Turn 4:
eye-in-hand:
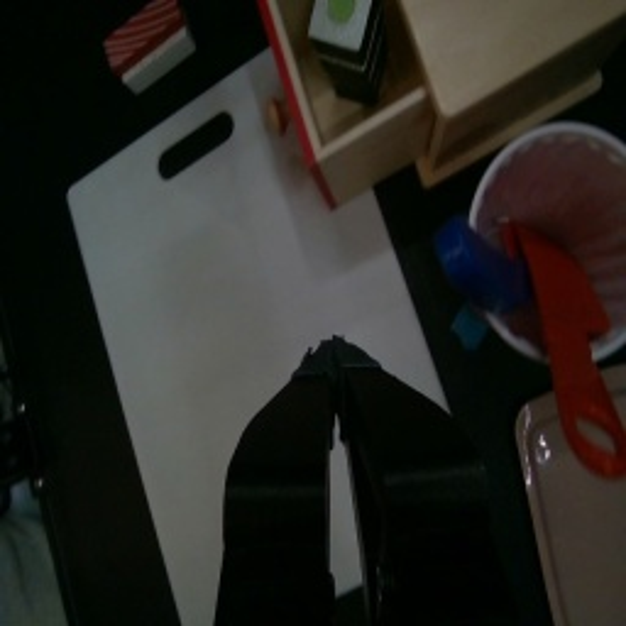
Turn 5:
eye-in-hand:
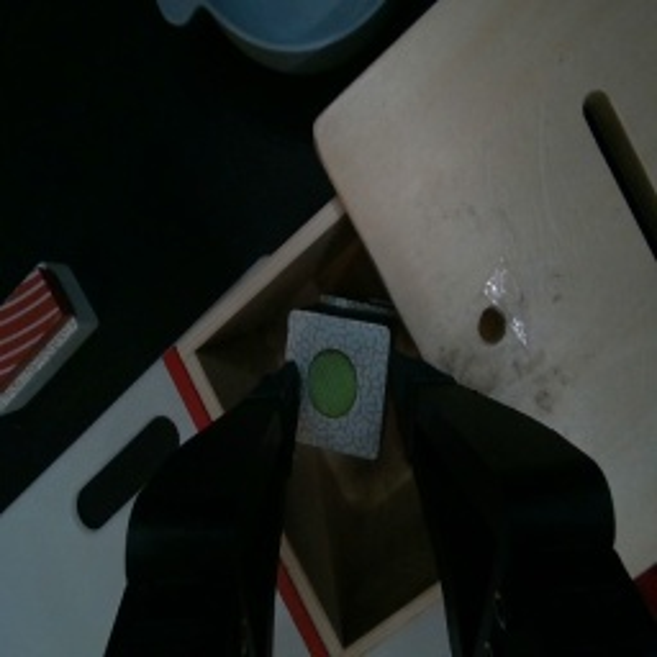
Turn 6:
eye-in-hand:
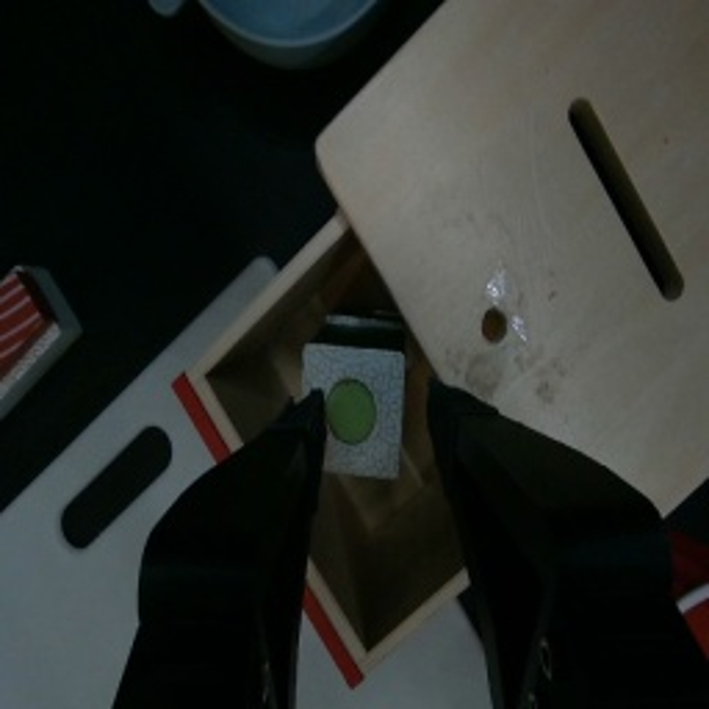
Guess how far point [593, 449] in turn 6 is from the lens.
163 mm or so.
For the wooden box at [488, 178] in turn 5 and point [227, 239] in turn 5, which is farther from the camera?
Looks like point [227, 239] in turn 5.
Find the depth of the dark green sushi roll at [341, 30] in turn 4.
Roughly 246 mm.
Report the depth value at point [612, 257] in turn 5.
Point [612, 257] in turn 5 sits about 136 mm away.
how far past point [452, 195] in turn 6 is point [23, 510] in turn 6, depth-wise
That's about 116 mm.
